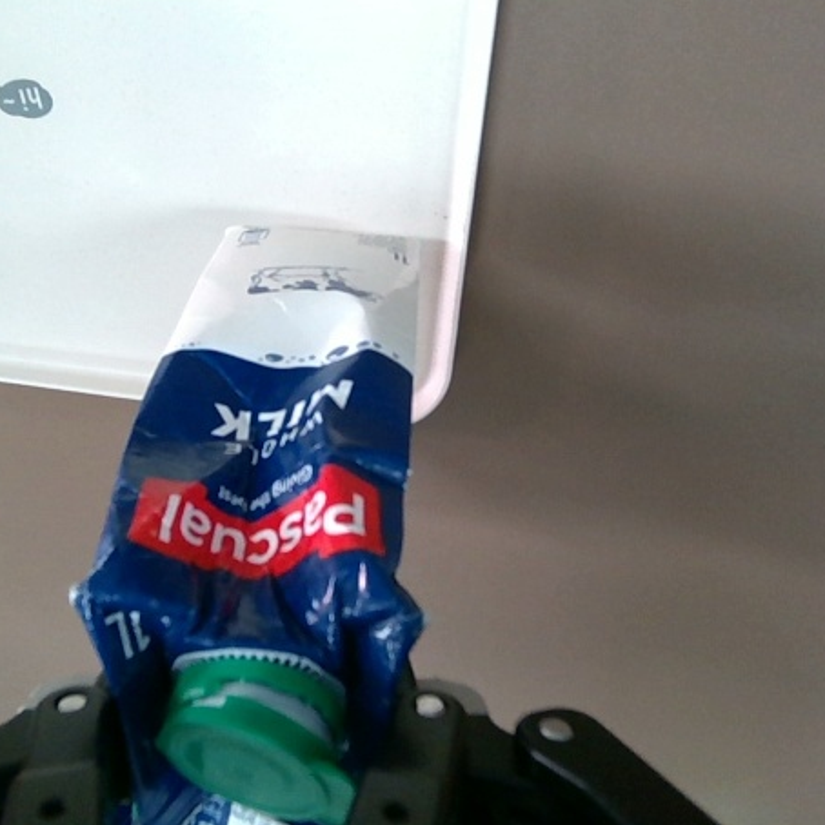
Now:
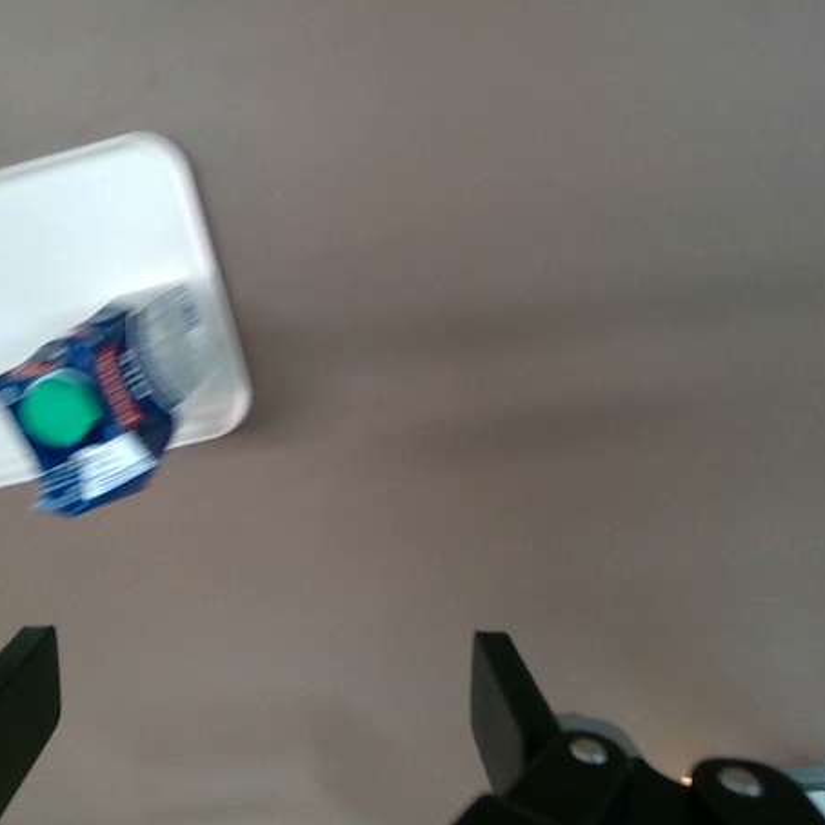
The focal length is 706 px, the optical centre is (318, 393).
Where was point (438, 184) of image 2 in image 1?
out of view
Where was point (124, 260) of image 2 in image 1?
[329, 112]
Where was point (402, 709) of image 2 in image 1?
hidden
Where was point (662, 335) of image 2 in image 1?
out of view
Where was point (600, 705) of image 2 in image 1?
out of view
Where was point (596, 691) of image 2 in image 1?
out of view
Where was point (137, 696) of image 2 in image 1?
hidden
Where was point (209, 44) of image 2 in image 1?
out of view
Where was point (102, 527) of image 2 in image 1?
hidden
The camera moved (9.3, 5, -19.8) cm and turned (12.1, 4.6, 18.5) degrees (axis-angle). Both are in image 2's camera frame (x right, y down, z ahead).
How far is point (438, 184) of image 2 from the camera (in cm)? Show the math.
Same point in image 1: out of view, so can't triangulate
Depth ≈ 48.6 cm
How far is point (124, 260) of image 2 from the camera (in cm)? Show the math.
Same point in image 1: (329, 112)
Lens distortion: small
Without the rotation = (329, 112) rotated by (-12.1, -4.6, -18.5) degrees = (212, 289)
Disparity in x = 212 - 124 = 88 px
Pixels from centre = 212 - 318 = -106 px
Depth = (focal length * move right - pixels from centre * move ahead) / disparity = (706 * 9.3 - (-106) * (-19.8)) / 88 = (6565.8 - 2098.8) / 88 = 4467 / 88 = 50.8 cm
